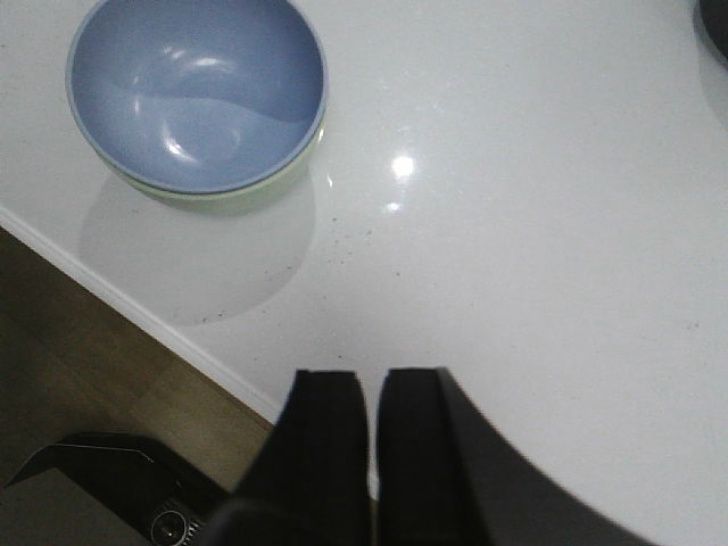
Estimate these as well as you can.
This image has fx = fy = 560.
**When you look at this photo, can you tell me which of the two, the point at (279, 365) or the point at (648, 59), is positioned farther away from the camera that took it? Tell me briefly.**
That's the point at (648, 59).

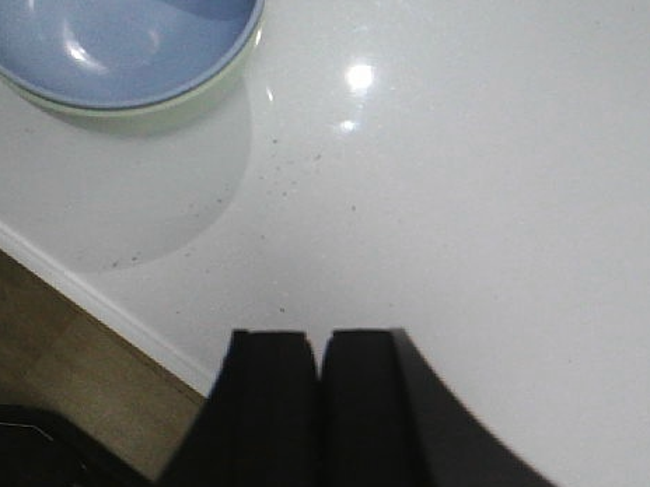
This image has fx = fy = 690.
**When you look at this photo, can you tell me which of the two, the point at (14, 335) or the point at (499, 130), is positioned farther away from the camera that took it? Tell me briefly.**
That's the point at (14, 335).

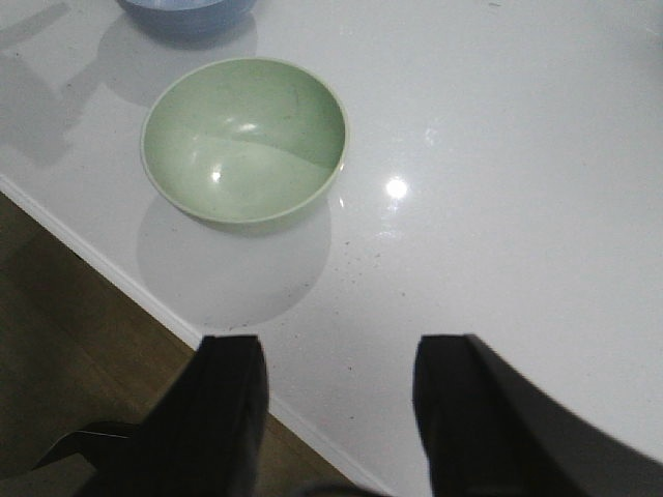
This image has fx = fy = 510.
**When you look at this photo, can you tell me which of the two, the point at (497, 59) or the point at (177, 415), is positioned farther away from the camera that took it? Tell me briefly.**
That's the point at (497, 59).

